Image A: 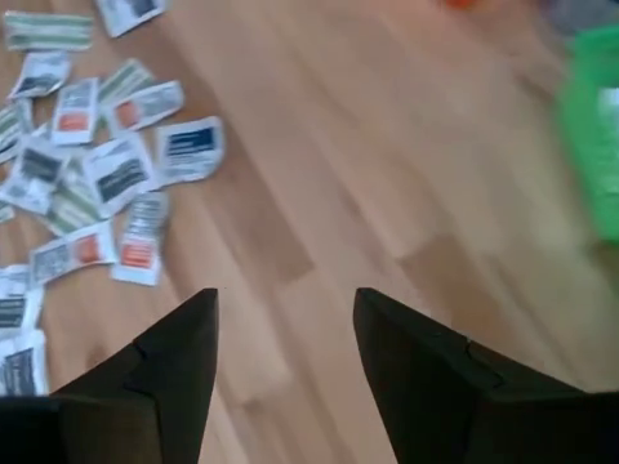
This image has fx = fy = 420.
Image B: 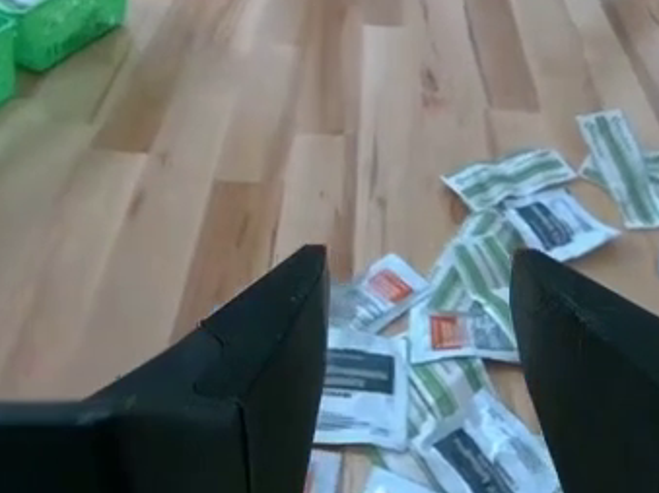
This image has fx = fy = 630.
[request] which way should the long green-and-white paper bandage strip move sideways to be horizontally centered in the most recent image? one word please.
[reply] left
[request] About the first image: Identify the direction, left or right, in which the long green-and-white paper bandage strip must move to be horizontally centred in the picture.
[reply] right
